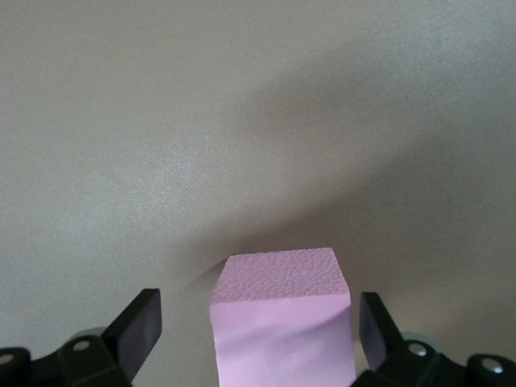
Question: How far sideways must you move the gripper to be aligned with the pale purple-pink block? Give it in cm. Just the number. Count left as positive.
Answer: -1.0

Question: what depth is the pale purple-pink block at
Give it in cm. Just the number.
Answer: 13.4

